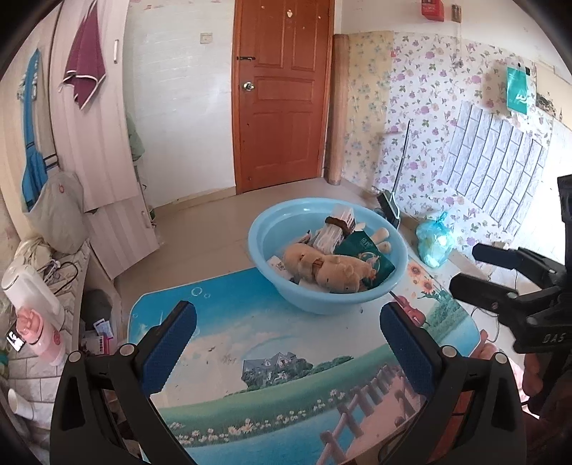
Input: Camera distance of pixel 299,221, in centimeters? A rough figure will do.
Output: 43 cm.
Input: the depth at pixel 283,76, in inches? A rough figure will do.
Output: 54 in.
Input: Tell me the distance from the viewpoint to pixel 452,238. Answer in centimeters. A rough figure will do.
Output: 112 cm.
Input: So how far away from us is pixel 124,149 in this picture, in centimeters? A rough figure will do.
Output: 59 cm.
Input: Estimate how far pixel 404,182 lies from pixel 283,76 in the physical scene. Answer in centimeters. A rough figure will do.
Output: 124 cm.
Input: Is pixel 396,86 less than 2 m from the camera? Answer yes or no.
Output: Yes.
